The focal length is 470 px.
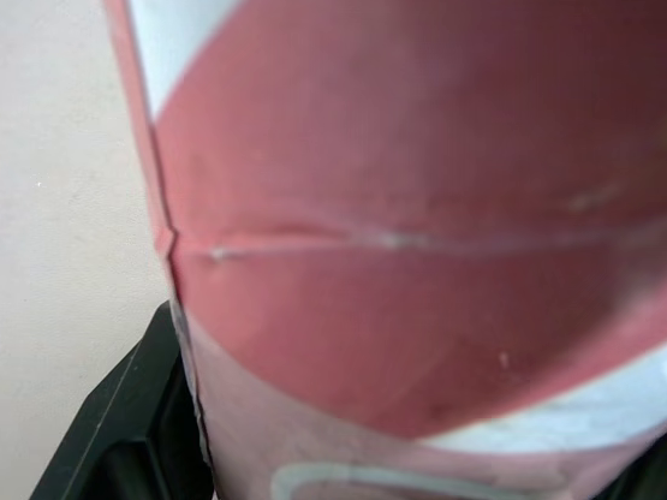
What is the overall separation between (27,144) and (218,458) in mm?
116

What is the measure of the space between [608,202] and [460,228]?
16mm

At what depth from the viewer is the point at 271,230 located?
5.9cm

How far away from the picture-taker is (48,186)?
0.13 metres

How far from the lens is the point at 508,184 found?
0.05 m

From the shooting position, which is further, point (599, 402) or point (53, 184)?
point (53, 184)

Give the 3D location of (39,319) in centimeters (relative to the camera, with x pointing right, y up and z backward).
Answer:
(-7.4, -1.7, -11.9)

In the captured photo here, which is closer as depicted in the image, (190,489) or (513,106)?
(513,106)

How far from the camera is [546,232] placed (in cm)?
5.0

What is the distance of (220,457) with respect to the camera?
2.66 inches

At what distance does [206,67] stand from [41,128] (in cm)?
9.9

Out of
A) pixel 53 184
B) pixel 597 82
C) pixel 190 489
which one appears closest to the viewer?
pixel 597 82

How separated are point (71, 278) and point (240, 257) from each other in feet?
0.28

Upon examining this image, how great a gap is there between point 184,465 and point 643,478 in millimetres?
62

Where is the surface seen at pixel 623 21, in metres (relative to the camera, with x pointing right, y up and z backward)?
(0.028, 0.022, -0.044)

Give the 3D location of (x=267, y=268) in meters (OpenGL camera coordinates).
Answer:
(-0.008, -0.002, -0.055)

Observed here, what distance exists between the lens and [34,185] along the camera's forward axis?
13.2 cm

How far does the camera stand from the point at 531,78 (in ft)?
0.15

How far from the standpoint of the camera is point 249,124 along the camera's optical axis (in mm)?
61

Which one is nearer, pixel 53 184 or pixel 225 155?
pixel 225 155

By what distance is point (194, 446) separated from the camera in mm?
68

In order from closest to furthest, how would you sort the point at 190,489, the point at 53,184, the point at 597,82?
1. the point at 597,82
2. the point at 190,489
3. the point at 53,184
